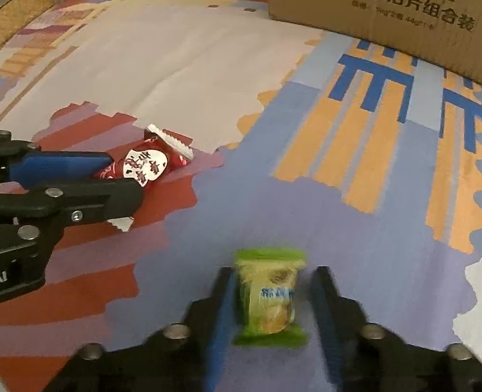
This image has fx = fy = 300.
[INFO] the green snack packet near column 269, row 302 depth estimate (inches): 4.2
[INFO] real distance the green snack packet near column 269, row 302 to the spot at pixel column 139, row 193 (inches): 3.0
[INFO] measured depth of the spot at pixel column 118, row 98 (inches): 8.5
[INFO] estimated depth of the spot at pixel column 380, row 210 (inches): 5.4
